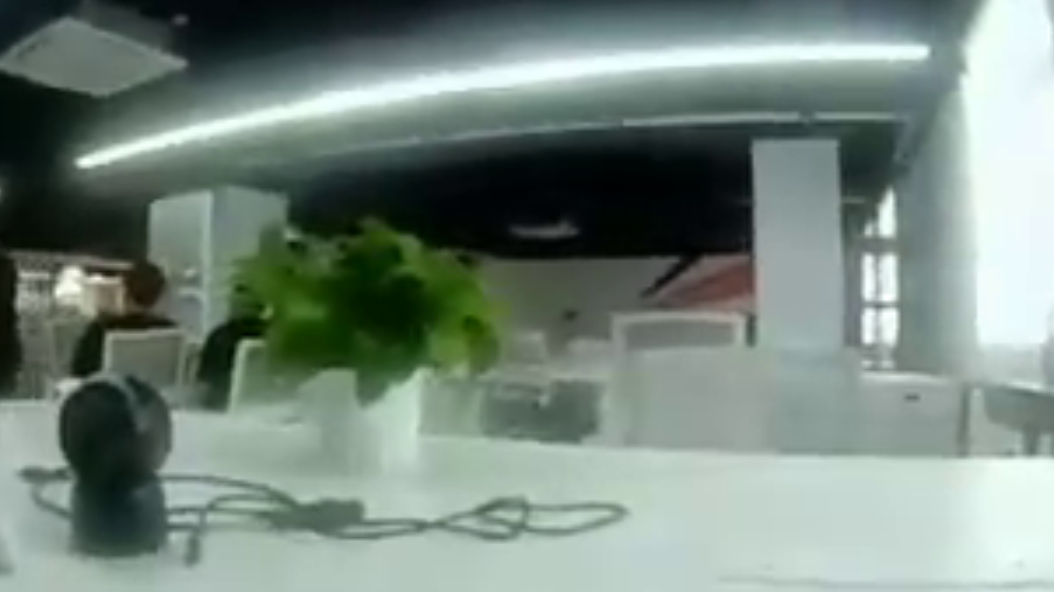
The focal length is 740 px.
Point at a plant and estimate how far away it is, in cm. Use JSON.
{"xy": [379, 306], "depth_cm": 84.3}
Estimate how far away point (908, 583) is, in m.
0.44
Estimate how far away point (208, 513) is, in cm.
62.5
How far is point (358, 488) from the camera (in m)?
0.77
